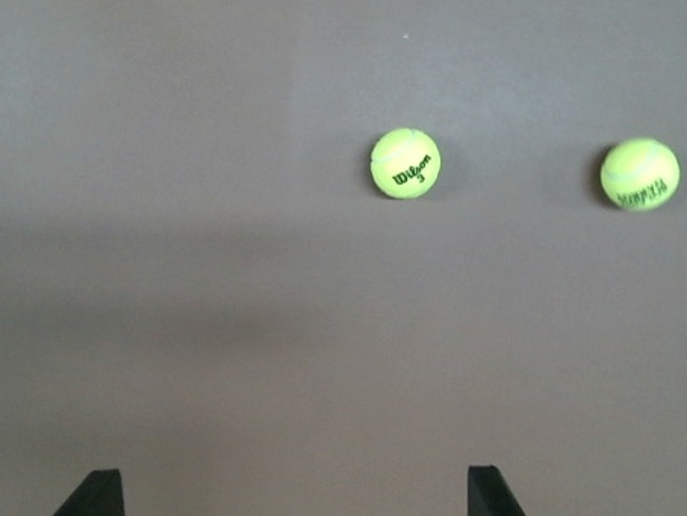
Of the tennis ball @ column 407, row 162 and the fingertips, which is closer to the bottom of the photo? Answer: the fingertips
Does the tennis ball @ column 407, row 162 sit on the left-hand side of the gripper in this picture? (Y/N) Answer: N
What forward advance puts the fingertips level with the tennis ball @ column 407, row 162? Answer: 41.0 cm
